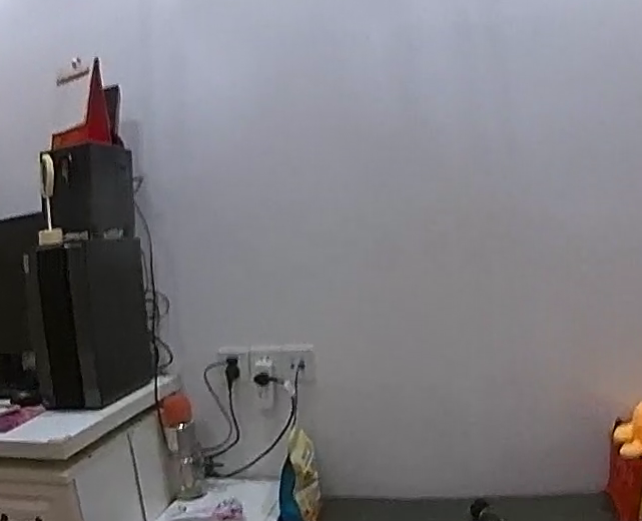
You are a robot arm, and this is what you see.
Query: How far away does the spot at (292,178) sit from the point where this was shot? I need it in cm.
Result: About 150 centimetres
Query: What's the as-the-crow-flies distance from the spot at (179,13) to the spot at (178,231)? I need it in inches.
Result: About 24 inches
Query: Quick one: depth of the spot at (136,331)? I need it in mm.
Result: About 1453 millimetres
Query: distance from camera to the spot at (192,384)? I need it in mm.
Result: About 1556 millimetres
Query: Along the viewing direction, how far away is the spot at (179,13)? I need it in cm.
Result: About 156 centimetres
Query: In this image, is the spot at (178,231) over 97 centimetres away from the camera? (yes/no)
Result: Yes
